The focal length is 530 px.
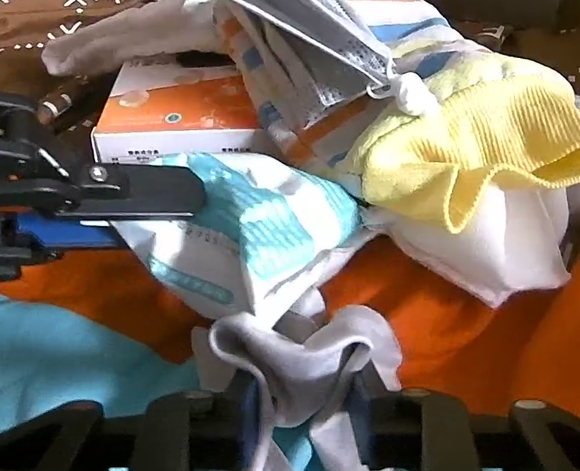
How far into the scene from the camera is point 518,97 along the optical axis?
0.597 ft

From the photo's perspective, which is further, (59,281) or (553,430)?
(59,281)

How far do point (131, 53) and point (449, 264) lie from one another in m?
0.188

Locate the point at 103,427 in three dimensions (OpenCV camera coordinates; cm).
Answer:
(-3.2, 3.3, 8.2)

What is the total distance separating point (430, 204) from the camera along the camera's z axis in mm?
175

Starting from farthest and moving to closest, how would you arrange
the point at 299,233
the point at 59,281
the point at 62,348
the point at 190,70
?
the point at 190,70
the point at 59,281
the point at 62,348
the point at 299,233

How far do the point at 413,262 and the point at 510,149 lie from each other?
57 mm

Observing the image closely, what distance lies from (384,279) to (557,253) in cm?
7.0

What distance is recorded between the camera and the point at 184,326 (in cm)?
20.0

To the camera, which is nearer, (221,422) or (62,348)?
(221,422)

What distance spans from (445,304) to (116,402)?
0.127 metres

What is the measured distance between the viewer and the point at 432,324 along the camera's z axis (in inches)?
7.33

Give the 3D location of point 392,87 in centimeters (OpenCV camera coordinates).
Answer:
(3.5, -5.1, 17.5)

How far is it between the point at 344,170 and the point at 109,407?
0.122 metres

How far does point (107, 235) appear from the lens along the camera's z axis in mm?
165

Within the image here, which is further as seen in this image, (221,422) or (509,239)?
(509,239)

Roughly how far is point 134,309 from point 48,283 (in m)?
0.046

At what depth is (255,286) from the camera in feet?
0.504

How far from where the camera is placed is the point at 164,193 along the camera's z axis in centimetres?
15.8

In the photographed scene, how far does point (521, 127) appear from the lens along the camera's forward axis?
18.2 centimetres

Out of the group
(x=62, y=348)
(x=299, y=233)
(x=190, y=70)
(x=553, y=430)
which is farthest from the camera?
(x=190, y=70)

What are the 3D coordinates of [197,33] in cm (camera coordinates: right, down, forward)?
(-4.6, -9.9, 24.4)

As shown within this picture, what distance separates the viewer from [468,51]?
18.9cm
